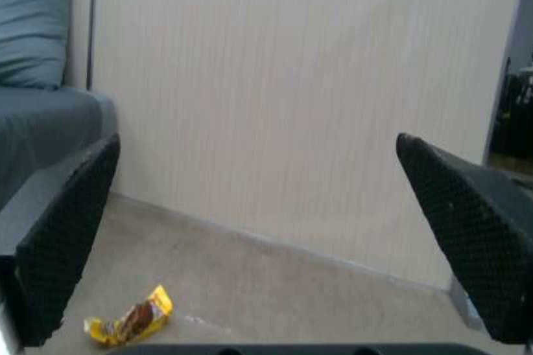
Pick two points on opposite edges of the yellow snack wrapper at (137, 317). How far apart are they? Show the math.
True size ≈ 17.1 cm
Edges: (92, 339), (171, 302)
Size in pixels = √((171 - 92)² + (339 - 302)²) = 87 px
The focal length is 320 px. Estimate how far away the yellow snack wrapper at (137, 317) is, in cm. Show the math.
Distance from the camera = focal length · true size / size in pixels = 320 · 17.1 / 87 = 62.9 cm
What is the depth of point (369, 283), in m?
0.97
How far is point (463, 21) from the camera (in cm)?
85.8
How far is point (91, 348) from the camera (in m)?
0.62
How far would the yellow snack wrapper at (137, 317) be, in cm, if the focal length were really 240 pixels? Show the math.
Distance from the camera = focal length · true size / size in pixels = 240 · 17.1 / 87 = 47.2 cm
